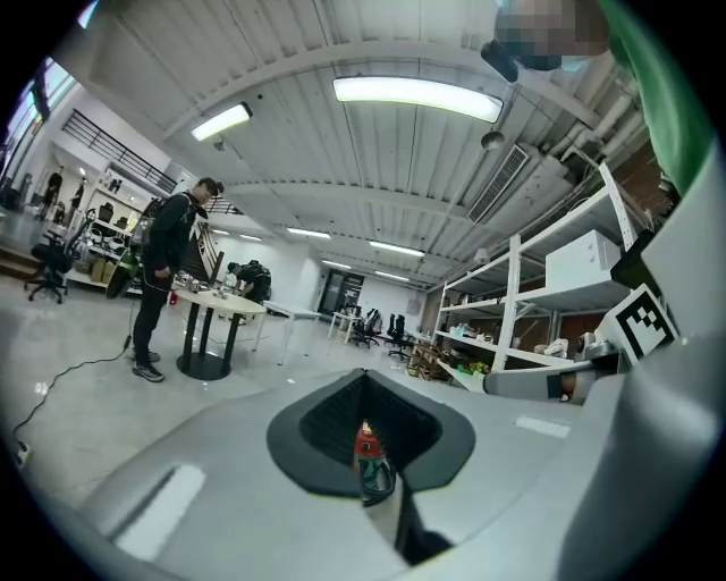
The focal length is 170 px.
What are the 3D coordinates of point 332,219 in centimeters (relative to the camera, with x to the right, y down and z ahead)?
(-71.0, -159.4, 392.5)

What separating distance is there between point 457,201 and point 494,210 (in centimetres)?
61.4

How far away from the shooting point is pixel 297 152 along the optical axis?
2038mm

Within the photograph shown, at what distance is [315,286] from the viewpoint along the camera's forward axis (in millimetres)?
5548

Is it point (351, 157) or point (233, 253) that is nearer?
point (351, 157)

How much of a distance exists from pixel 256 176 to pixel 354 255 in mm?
3679

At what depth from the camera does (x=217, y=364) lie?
1399 millimetres

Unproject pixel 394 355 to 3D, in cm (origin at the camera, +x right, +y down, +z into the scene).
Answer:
(91.7, 202.9, 470.6)

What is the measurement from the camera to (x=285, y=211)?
153.42 inches

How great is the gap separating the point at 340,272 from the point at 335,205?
8.270 feet

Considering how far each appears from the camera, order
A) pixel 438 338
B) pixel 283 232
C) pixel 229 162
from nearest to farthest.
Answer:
pixel 229 162, pixel 438 338, pixel 283 232

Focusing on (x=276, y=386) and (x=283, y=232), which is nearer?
(x=276, y=386)

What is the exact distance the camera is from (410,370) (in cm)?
302.7

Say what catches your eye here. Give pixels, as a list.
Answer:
- vacuum [365,446]

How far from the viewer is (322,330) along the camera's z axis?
556.8 cm

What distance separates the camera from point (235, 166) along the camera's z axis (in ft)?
8.029

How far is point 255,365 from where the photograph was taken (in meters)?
1.778

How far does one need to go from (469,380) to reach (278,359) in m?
2.335
